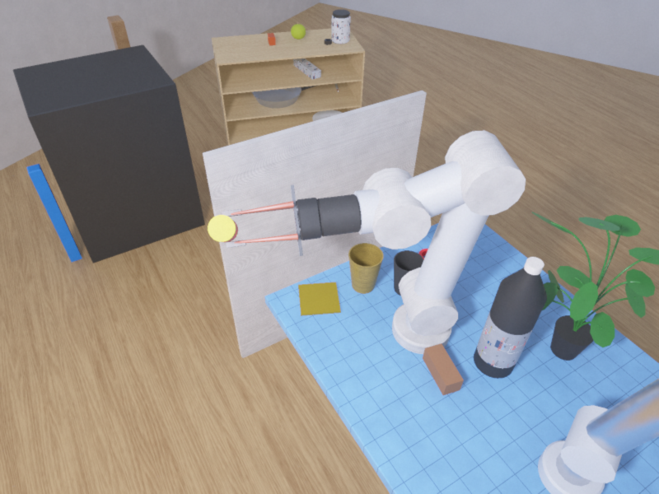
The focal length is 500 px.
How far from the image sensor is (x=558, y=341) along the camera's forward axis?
1083 millimetres

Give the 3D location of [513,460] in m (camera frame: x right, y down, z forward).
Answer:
(0.350, 0.406, 0.947)

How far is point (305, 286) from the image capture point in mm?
1255

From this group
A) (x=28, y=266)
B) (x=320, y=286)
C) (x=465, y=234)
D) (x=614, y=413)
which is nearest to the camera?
(x=614, y=413)

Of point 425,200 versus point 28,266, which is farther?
point 28,266

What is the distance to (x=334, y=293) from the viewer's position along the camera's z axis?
123.8 centimetres

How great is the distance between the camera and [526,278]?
90.4cm

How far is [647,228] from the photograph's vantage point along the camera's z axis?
2383 millimetres

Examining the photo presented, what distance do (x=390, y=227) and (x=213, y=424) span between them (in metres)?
1.101

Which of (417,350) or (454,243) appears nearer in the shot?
(454,243)

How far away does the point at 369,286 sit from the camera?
1.225 metres

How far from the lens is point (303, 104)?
2.398 metres

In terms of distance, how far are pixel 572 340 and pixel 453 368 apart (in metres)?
0.265

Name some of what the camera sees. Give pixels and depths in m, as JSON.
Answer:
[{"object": "block", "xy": [442, 369], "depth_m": 1.046}, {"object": "bottle", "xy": [222, 228], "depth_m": 0.819}, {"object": "cup", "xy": [362, 274], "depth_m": 1.186}, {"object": "tile", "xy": [319, 299], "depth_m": 1.224}]

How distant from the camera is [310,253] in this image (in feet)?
5.449

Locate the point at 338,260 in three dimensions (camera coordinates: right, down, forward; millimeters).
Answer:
(31, 48, 1764)

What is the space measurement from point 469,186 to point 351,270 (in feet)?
1.513

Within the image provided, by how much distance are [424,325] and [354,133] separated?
2.087 ft
